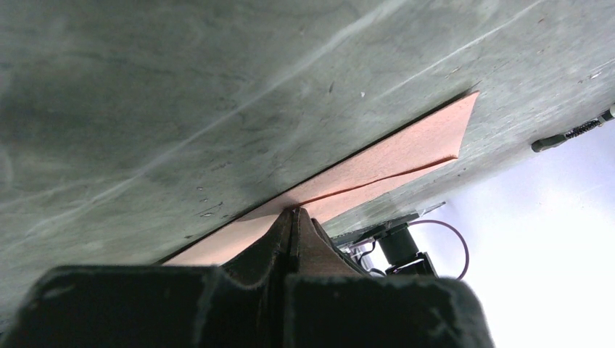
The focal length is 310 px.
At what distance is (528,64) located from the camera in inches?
4.13

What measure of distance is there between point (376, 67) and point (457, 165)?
0.733ft

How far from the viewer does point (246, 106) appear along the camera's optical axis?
6.0cm

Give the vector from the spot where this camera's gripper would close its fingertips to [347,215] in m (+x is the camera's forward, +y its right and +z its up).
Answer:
(0.107, 0.039, -0.015)

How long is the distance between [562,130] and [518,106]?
28.3 centimetres

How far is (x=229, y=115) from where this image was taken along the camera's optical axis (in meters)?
0.061

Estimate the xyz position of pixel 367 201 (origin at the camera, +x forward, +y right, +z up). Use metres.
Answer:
(0.227, 0.044, -0.018)

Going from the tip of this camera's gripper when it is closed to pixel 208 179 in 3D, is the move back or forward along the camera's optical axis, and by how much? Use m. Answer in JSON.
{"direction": "back", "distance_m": 0.066}

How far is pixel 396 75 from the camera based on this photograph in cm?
7.3

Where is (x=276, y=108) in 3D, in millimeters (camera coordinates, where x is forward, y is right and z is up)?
(65, -6, 14)

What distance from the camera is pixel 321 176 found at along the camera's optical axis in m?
0.122

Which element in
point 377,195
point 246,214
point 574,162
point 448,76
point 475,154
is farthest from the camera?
point 574,162

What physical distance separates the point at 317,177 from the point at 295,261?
4.4 cm

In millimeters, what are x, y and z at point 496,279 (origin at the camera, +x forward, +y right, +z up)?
(753, 461, -251)

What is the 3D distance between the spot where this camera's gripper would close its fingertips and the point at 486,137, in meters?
0.138

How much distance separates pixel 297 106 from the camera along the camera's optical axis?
6.8 centimetres

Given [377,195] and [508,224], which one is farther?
[508,224]

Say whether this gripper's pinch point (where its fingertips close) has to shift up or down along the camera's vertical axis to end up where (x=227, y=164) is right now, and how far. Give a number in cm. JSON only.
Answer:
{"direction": "up", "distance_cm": 2.0}

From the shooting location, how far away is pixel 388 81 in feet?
0.244

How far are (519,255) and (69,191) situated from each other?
878 mm

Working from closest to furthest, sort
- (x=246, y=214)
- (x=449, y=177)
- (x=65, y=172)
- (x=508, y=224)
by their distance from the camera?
(x=65, y=172)
(x=246, y=214)
(x=449, y=177)
(x=508, y=224)

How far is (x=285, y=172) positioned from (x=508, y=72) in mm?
82

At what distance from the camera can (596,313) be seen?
25.43 inches

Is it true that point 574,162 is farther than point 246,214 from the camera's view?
Yes

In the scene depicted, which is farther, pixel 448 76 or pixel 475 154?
pixel 475 154

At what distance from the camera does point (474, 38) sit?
0.073 m

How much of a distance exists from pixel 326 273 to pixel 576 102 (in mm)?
254
